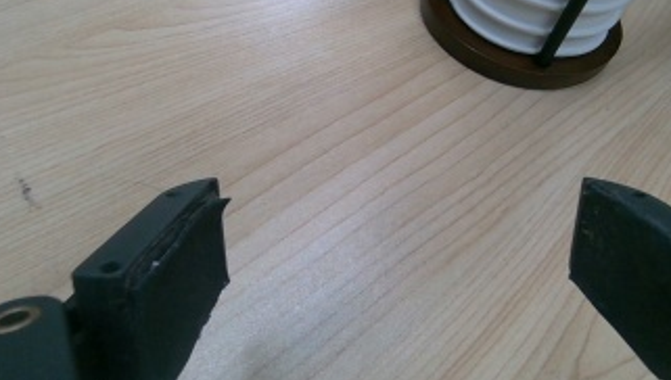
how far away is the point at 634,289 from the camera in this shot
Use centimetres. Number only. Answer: 7.9
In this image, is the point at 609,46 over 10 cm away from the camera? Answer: Yes
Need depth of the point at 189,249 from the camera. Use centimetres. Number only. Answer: 8.2
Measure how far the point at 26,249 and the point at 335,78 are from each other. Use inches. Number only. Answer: 5.4
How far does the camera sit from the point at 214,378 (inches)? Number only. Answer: 5.6
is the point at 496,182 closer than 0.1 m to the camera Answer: No
